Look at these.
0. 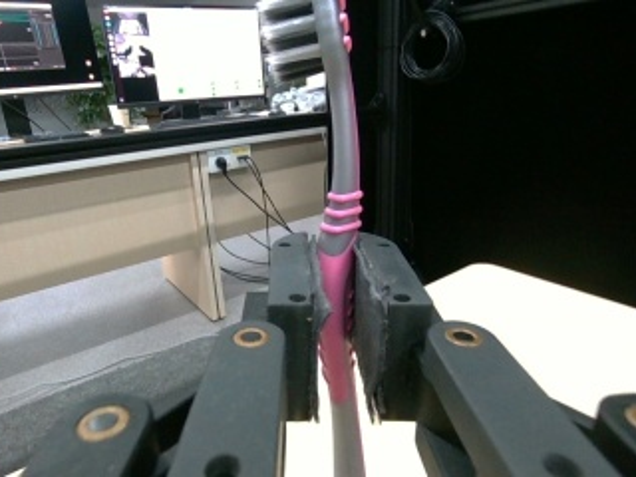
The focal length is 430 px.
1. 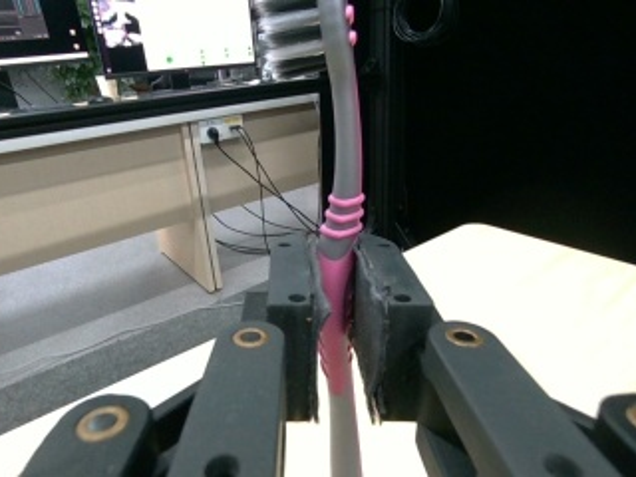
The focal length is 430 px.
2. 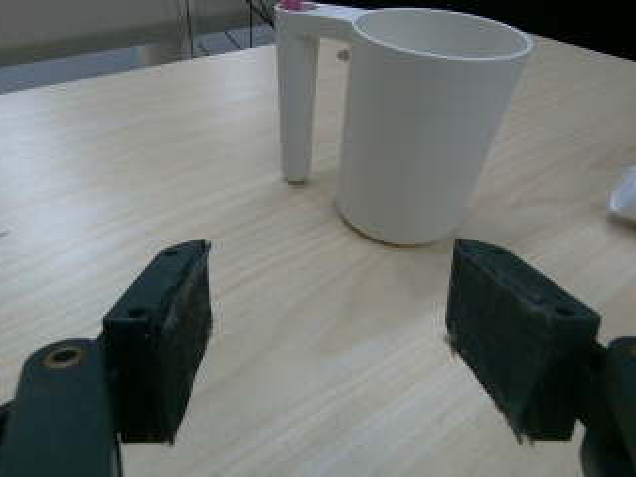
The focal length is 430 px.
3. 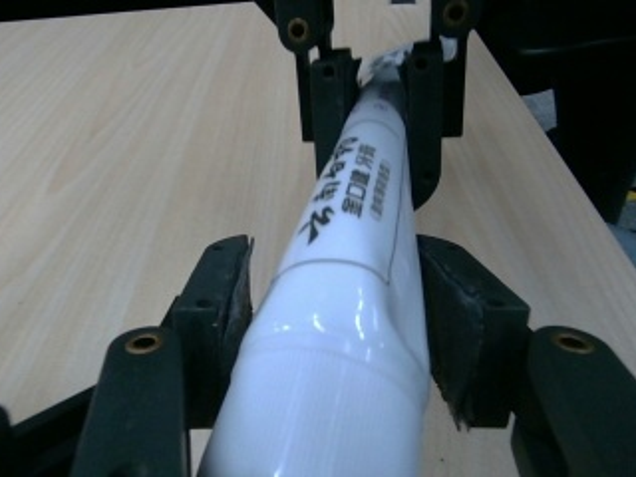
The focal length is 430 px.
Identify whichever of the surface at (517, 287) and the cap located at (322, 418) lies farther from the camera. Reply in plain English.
The surface at (517, 287) is the more distant one.
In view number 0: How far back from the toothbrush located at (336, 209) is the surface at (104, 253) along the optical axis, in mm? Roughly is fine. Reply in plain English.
Around 1384 mm, I think.
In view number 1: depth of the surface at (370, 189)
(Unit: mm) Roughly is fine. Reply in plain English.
That's 1484 mm.
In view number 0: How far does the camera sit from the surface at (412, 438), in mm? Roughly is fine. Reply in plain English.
I'd estimate 309 mm.
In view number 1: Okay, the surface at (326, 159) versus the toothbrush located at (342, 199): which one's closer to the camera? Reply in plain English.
The toothbrush located at (342, 199), by the look of it.
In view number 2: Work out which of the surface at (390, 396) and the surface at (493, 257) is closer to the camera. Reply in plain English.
The surface at (493, 257) is in front.
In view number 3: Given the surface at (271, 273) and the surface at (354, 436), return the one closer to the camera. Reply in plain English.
The surface at (354, 436) sits closer.
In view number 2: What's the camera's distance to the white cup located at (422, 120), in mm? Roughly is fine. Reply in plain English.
I'd estimate 179 mm.
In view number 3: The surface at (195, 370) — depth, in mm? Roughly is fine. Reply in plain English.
Looks like 71 mm.
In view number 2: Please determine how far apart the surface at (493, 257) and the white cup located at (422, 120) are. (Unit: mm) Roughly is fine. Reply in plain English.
Straight line: 102 mm.
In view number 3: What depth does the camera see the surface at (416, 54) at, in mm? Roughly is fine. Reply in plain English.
The depth is 103 mm.
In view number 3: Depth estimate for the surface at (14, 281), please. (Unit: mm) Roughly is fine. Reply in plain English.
Approximately 175 mm.
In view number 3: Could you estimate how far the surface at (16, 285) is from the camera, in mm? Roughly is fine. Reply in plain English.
The depth is 173 mm.
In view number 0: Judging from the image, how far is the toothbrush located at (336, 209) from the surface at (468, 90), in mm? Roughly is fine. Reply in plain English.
1263 mm or so.
